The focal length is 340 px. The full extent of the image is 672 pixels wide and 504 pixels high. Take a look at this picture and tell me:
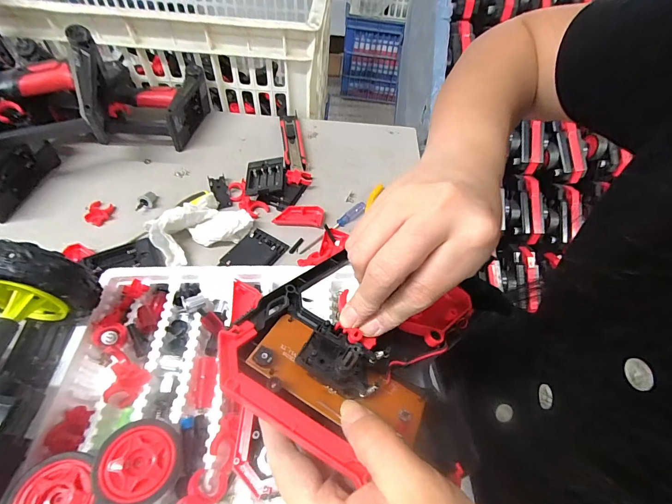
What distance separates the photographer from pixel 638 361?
0.190 meters

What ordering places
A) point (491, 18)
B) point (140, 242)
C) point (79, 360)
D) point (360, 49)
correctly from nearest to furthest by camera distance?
point (79, 360)
point (140, 242)
point (491, 18)
point (360, 49)

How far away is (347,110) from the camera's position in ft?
6.668

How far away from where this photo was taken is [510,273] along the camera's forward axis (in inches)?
26.75

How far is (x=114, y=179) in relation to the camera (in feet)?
1.636

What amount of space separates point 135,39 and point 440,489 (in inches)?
27.29

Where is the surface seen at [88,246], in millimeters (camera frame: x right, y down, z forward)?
(-310, -7, 419)

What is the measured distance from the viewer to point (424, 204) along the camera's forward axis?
0.556 feet

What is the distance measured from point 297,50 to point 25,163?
0.423 meters

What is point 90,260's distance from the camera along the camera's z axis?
40.1 cm

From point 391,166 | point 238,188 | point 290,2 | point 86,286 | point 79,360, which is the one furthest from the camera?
point 290,2

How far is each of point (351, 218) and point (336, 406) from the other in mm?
322

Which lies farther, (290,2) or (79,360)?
(290,2)

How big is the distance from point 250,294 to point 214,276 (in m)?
0.044

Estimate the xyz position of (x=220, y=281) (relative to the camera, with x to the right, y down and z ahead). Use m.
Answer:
(-0.126, 0.032, 0.364)

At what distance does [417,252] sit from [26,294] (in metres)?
0.312

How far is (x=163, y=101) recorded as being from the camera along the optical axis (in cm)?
55.6

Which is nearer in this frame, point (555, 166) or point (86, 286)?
point (86, 286)

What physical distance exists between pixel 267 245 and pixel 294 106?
12.46 inches

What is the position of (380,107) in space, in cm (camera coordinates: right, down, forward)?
(26.7, -85.9, 199.7)

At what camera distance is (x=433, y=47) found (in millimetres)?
621

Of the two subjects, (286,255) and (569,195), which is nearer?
(286,255)

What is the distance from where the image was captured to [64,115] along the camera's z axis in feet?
1.607
